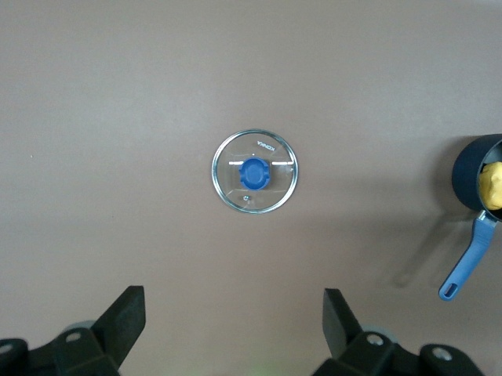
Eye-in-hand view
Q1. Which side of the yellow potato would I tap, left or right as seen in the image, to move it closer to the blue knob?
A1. right

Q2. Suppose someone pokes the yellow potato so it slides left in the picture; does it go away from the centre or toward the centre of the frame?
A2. toward the centre

